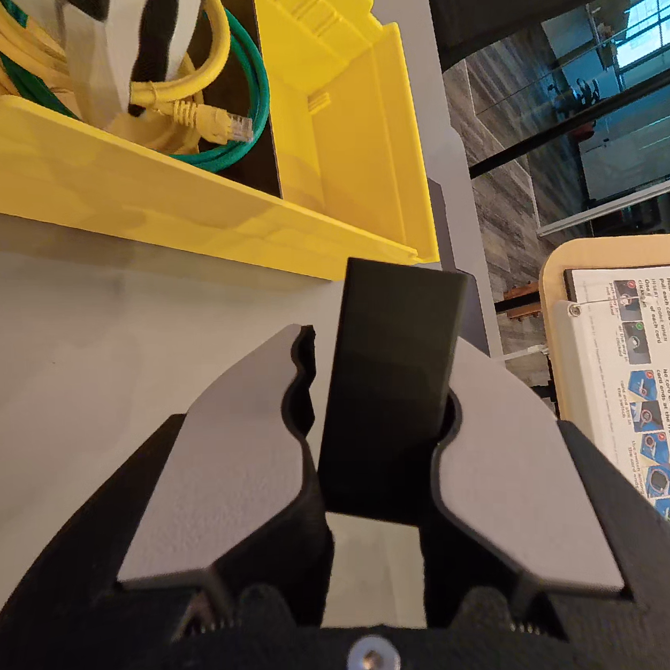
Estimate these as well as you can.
**Give me the range from the camera to the spot at column 76, row 397. Answer in a sentence.**
I'd say 23.2 cm.

**depth from camera for the spot at column 229, row 79
Answer in a sentence.**
It's roughly 30.7 cm from the lens.

**What's the difference between how far the spot at column 403, row 91 is and how far the spot at column 484, row 402 is from the camera? Tell me briefly.**
Looks like 28.6 cm.

**distance camera the spot at column 206, row 80
Tell me briefly.**
24.4 cm from the camera.

**Range to the spot at column 517, row 168? Tell me briefly.**
387.8 cm or so.

**Would you say the spot at column 250, row 10 sits under 67 cm away from the camera? (yes/no)**
yes

